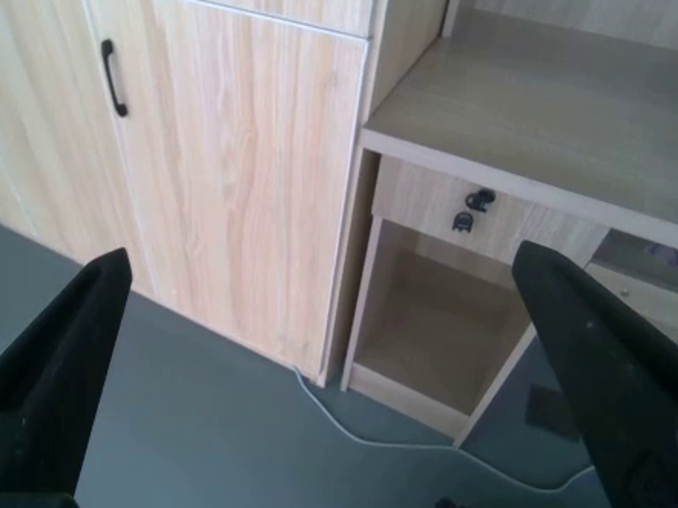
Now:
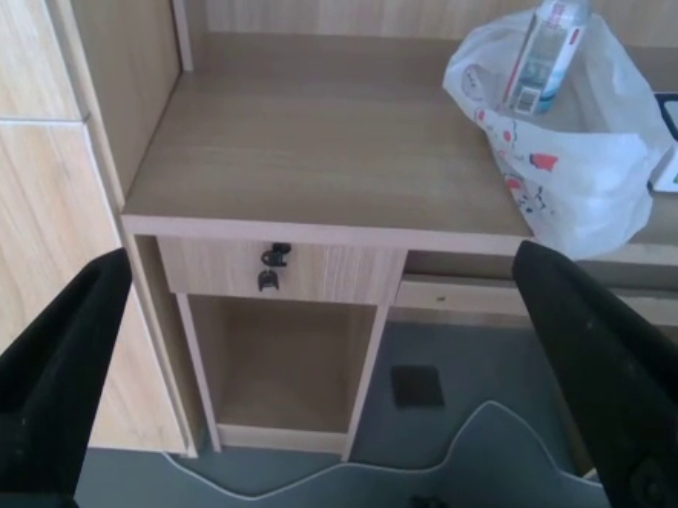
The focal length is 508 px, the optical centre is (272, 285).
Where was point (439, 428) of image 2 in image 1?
[565, 456]
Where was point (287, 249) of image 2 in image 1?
[492, 198]
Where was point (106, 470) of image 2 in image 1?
[246, 367]
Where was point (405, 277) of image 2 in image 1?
[595, 259]
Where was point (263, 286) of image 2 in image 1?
[456, 226]
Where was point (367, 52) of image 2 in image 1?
[626, 56]
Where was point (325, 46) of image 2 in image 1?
[584, 43]
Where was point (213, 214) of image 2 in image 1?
[439, 147]
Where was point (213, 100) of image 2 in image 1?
[462, 64]
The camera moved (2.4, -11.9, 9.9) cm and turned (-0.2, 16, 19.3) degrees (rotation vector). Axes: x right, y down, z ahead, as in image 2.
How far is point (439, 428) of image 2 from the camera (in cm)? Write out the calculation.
Same point in image 1: (565, 456)
Lens distortion: small
Corrected for the turn = (565, 456) rotated by (0.2, -16, -19.3) degrees = (434, 362)
Disparity in y = 362 - 428 = -66 px
Pixels from centre = 362 - 285 = 77 px
Depth = (focal length × move down - pixels from centre × move ahead) / disparity = (508 × (-11.9) - 77 × 9.9) / (-66) = (-6045.2 - 762.3) / (-66) = -6807.5 / (-66) = 103.1 cm
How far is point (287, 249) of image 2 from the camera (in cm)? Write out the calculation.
Same point in image 1: (492, 198)
Lens distortion: small
Corrected for the turn = (492, 198) rotated by (0.2, -16, -19.3) degrees = (303, 161)
Disparity in y = 161 - 249 = -88 px
Pixels from centre = 161 - 285 = -124 px
Depth = (focal length × move down - pixels from centre × move ahead) / disparity = (508 × (-11.9) - (-124) × 9.9) / (-88) = (-6045.2 - (-1227.6)) / (-88) = -4817.6 / (-88) = 54.7 cm
